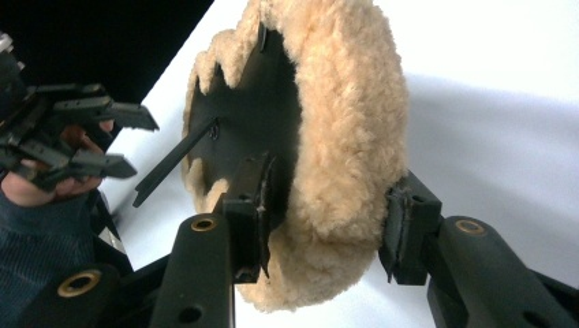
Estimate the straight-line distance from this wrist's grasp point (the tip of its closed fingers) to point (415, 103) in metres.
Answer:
0.138

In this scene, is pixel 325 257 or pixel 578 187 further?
pixel 578 187

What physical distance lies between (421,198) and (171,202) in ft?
1.016

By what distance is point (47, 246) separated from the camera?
1.025 ft

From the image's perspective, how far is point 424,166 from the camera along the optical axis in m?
0.189

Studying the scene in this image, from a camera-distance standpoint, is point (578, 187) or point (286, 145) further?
point (578, 187)

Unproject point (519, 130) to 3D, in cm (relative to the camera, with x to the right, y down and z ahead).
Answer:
(13.1, -1.9, 16.7)

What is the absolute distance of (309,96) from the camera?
81 mm

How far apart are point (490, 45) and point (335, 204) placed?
0.632ft

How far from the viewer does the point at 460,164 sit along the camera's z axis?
0.580 ft

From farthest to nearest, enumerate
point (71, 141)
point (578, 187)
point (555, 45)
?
point (71, 141)
point (555, 45)
point (578, 187)

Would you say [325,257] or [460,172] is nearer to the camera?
[325,257]

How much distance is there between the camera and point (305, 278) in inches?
3.38

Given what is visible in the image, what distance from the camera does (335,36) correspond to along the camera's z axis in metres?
0.076

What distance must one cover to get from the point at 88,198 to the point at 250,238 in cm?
33.6

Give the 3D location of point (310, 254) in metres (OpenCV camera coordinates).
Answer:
(0.006, 0.026, 0.084)

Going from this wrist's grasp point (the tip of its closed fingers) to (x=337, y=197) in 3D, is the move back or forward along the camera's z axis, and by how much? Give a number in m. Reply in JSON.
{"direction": "back", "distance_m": 0.034}

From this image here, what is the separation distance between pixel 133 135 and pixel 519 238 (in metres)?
0.495

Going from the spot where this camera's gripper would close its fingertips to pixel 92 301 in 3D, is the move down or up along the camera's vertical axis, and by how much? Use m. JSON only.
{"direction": "down", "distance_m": 0.018}

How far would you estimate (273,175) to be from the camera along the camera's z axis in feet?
0.338

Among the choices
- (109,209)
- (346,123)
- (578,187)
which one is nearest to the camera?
(346,123)

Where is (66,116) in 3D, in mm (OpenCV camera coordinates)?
(-189, -40, 250)

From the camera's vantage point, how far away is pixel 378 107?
0.251ft

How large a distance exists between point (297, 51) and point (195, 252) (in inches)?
2.31

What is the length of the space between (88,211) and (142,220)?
0.198ft

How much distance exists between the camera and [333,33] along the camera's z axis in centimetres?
7.6

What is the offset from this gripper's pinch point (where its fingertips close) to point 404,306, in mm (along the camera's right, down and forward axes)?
(55, 72, 50)
